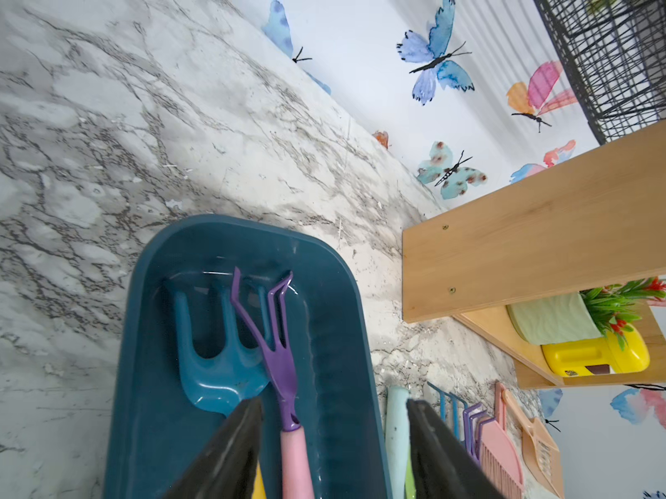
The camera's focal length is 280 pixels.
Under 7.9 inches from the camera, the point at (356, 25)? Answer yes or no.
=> no
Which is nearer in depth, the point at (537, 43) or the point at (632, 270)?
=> point at (632, 270)
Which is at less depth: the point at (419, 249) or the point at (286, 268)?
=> point at (286, 268)
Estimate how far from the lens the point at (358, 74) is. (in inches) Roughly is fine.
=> 18
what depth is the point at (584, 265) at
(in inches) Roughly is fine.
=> 11
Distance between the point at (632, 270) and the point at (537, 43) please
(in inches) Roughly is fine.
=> 13
